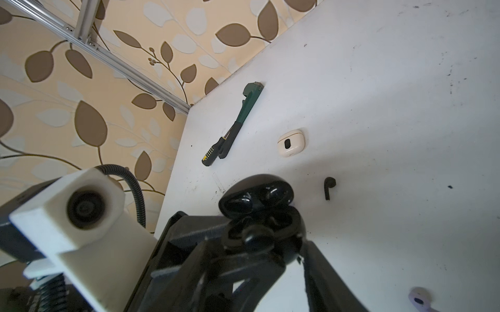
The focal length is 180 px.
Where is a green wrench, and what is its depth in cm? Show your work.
Position in the image: (245, 108)
Opposite edges: (210, 165), (259, 82)
Size in the image = sqrt((259 - 210)^2 + (165 - 82)^2) = 96 px
True size: about 26.4 cm
Depth = focal length * true size / size in the image = 180 * 26.4 / 96 = 49.5 cm
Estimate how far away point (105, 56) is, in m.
0.66
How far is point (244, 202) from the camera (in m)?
0.11
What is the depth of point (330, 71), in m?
0.36
